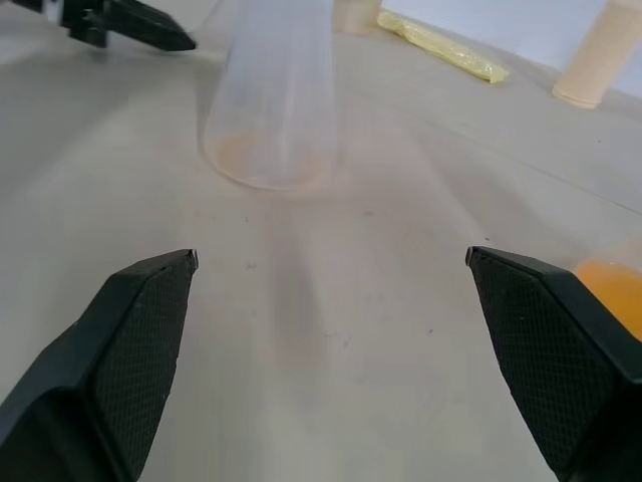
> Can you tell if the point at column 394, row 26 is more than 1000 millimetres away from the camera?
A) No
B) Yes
A
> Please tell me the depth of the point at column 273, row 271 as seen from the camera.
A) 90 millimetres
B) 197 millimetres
B
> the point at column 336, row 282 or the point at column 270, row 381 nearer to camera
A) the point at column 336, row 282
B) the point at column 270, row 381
B
